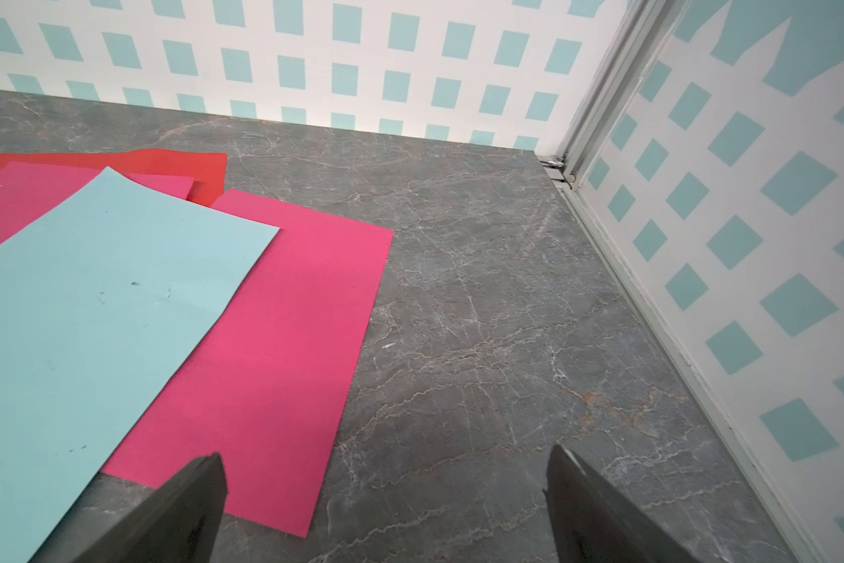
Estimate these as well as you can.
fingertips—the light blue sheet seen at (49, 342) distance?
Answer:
Distance from the claw tips to the light blue sheet seen at (49, 342) is estimated at 20.7 centimeters.
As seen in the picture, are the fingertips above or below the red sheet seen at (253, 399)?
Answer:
In the picture, the fingertips are below the red sheet seen at (253, 399).
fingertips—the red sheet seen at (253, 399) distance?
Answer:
Distance from the claw tips to the red sheet seen at (253, 399) is estimated at 11.1 centimeters.
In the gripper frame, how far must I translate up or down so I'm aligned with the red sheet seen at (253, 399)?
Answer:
The gripper's vertical error to the red sheet seen at (253, 399), expressed in its own frame, is 4.2 centimeters down.
